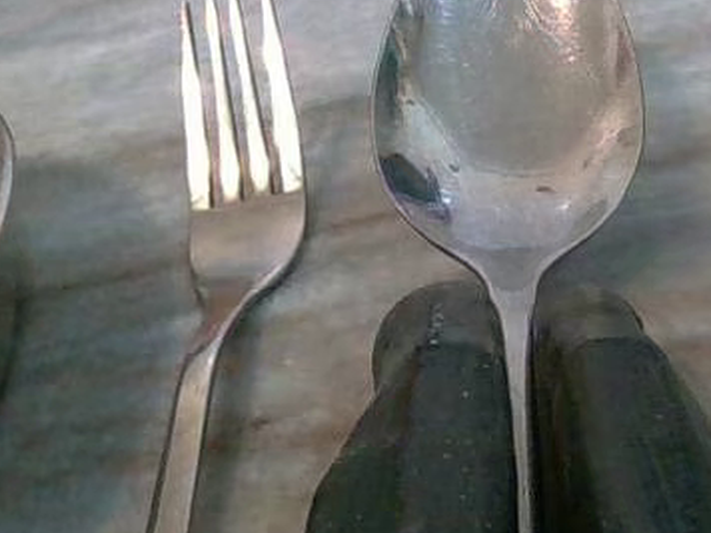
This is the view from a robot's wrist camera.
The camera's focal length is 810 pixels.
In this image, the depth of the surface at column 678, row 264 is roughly 11.2 cm.
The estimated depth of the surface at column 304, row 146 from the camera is 16.1 cm.
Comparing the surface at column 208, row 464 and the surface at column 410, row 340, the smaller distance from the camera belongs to the surface at column 410, row 340.
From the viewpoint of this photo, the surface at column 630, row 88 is 11.9 cm away.
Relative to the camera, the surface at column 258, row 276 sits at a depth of 13.8 cm.
